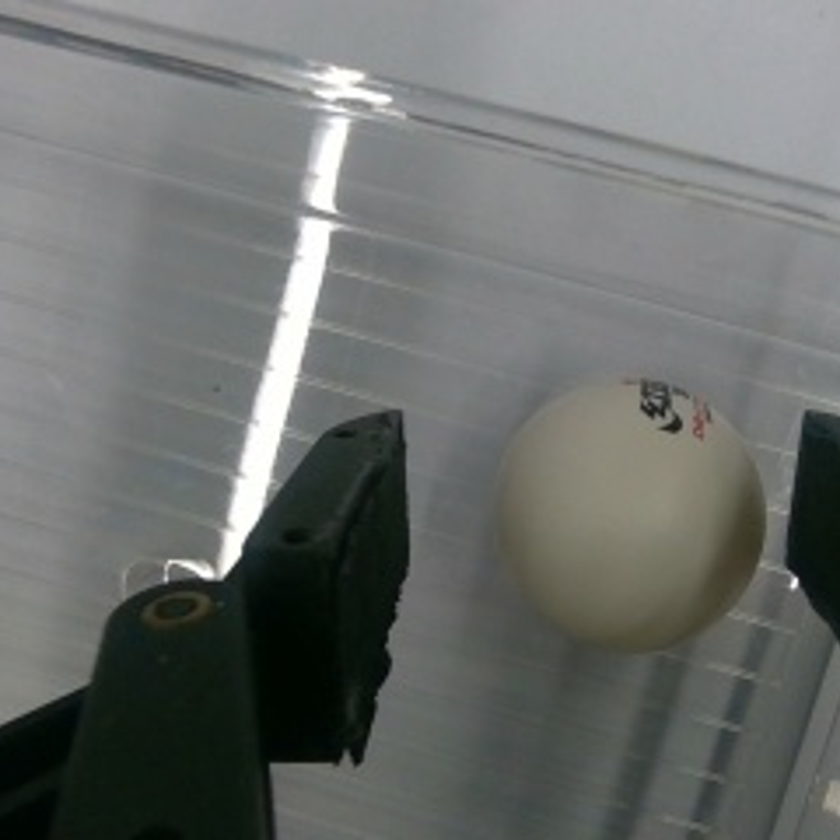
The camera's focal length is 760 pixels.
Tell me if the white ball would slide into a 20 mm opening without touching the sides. No.
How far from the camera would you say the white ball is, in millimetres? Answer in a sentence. The distance from the camera to the white ball is 92 mm.
